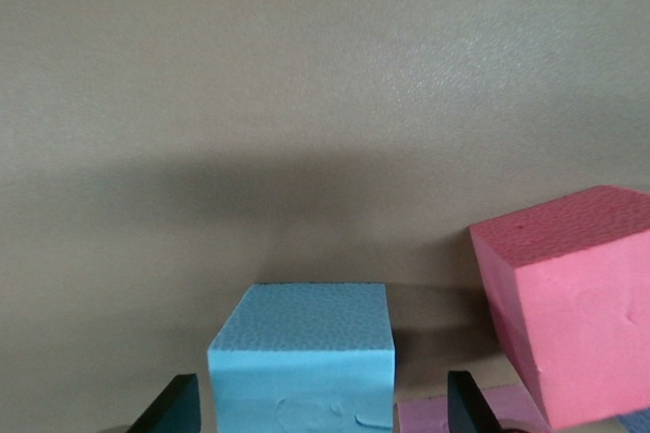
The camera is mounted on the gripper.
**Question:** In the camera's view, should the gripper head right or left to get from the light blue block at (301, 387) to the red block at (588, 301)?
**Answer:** Right

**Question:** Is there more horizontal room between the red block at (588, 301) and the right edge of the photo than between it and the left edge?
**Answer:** No

